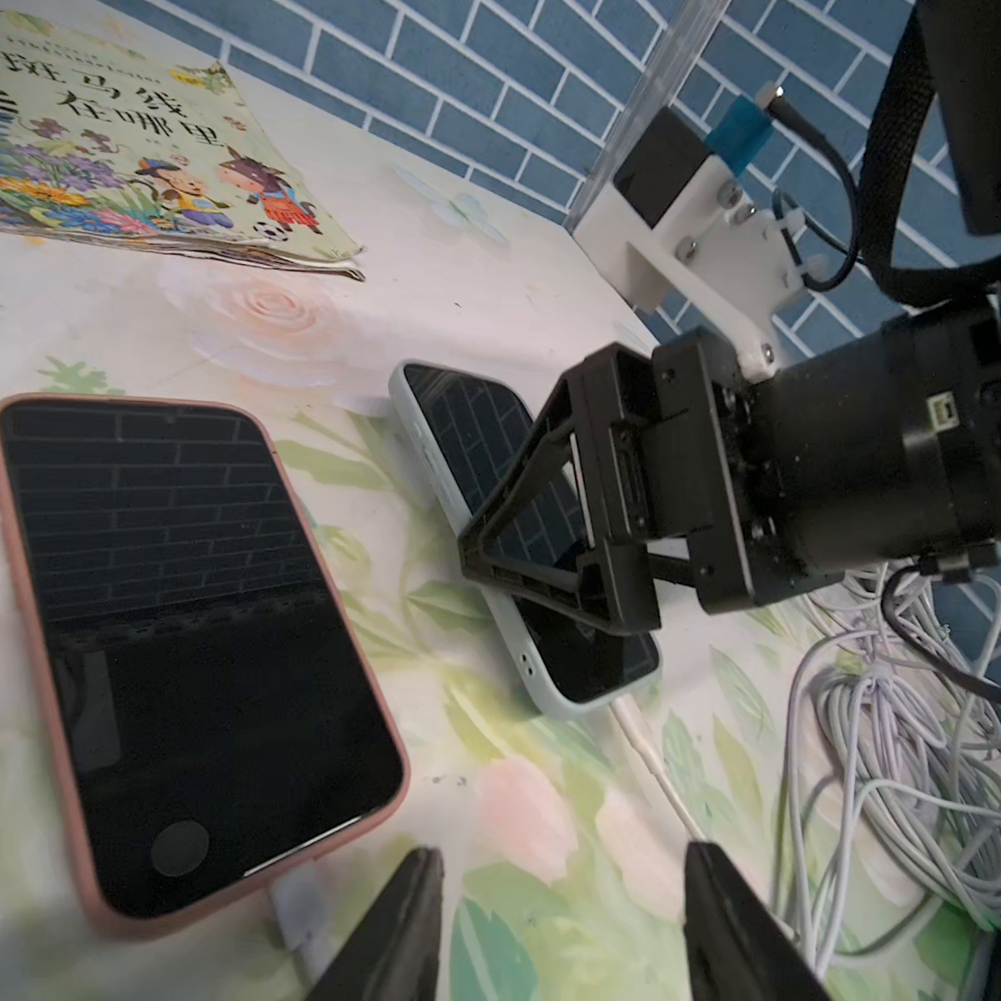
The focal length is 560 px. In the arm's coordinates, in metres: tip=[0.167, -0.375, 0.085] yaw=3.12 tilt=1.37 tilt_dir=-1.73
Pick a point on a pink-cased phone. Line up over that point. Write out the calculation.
Pink-cased phone: pixel (111, 923)
Where the gripper would land: (387, 969)
Error right in the picture ≈ -0.060 m
Error up in the picture ≈ -0.002 m
Picture right, in the arm's axes = (cos(yaw), sin(yaw)) = (cos(3.12), sin(3.12)) = (-1.000, 0.022)
Picture up, in the arm's axes = (-sin(yaw), cos(yaw)) = (-0.022, -1.000)
Move = error right × picture right + error up × picture up = -0.060 × (-1.000, 0.022) + (-0.002) × (-0.022, -1.000) = (0.060, 0.001) m
Target = tip + move = (0.167, -0.375) + (0.060, 0.001) = (0.227, -0.374) m
Distance to move = √(0.060² + 0.001²) = 0.060 m
Lined up before the move (within 0.02 m)? 0.060 ≥ 0.02, so no
